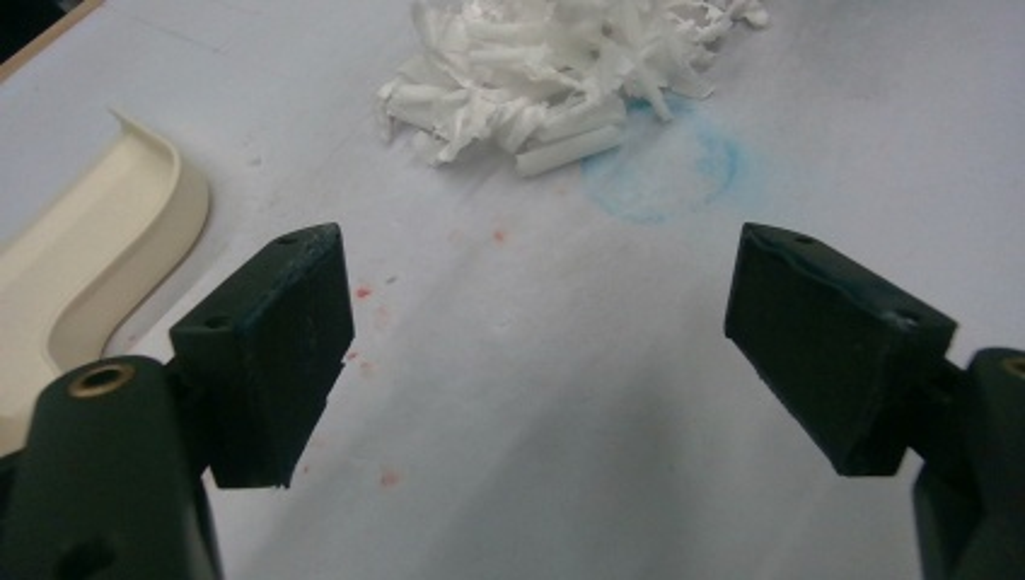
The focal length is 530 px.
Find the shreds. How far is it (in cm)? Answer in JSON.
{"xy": [569, 73], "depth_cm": 17.2}
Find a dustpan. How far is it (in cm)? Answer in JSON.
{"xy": [83, 254], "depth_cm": 20.9}
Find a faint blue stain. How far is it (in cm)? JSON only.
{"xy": [658, 170], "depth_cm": 15.7}
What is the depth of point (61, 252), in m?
0.21
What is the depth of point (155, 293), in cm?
18.8
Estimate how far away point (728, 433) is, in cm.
11.7
